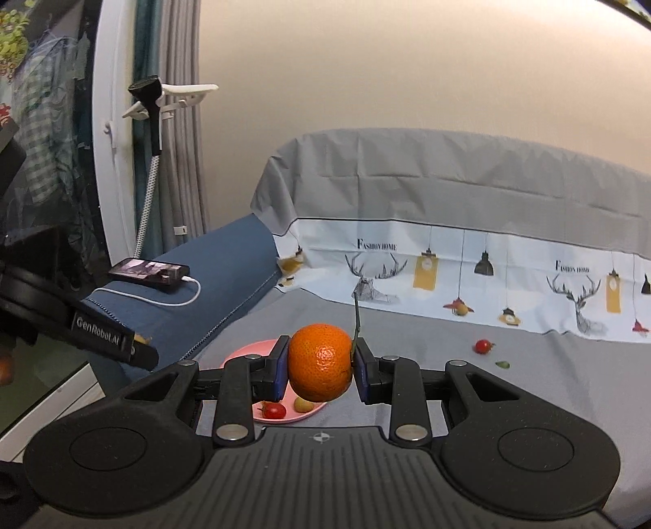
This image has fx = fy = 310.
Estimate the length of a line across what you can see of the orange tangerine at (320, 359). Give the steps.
Actual span: about 3.5 cm
Edge pixels: (320, 323), (320, 403)
Span in pixels = 403 - 323 = 80 px
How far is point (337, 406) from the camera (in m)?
0.45
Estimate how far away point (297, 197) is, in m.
0.88
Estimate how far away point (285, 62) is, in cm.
90.7
